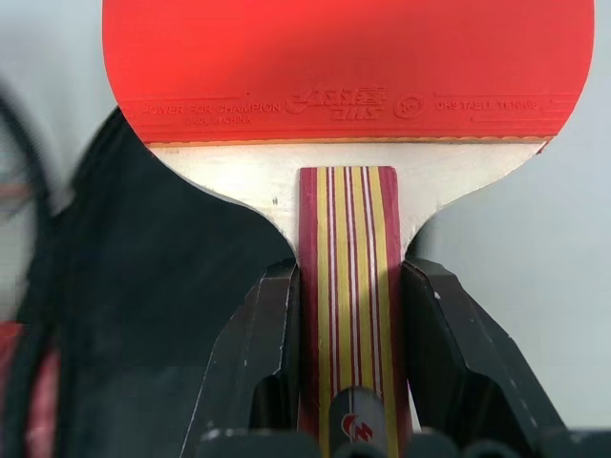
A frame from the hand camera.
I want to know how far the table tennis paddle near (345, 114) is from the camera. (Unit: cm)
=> Its depth is about 10.0 cm.
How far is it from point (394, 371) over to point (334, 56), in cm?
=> Estimated: 7.9 cm.
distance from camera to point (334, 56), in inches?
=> It's roughly 3.9 in from the lens.
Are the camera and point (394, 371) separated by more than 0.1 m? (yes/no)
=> No.
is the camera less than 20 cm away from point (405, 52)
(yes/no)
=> Yes.
